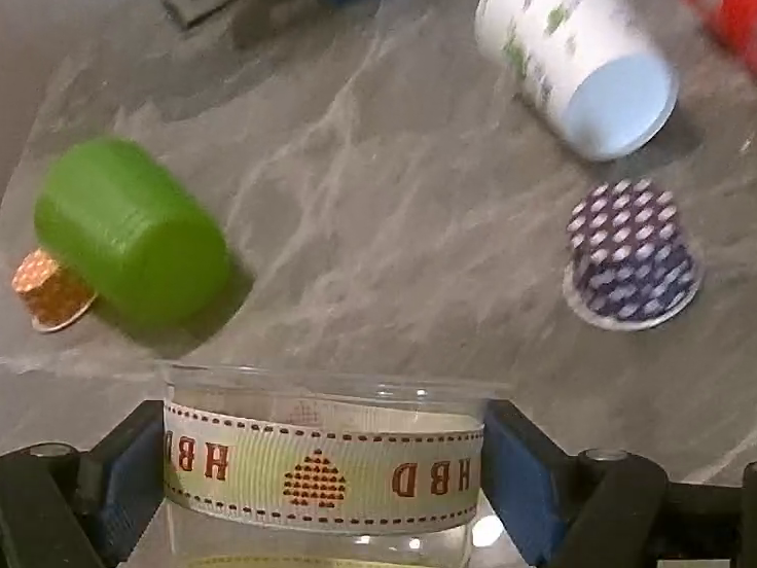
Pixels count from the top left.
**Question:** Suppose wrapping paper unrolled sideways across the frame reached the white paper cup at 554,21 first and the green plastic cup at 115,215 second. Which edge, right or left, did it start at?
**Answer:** Right.

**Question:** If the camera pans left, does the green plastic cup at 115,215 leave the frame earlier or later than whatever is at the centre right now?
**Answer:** Later.

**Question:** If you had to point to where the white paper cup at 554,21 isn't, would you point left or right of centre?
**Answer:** Left.

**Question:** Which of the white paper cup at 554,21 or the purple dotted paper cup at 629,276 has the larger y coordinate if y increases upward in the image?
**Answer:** The white paper cup.

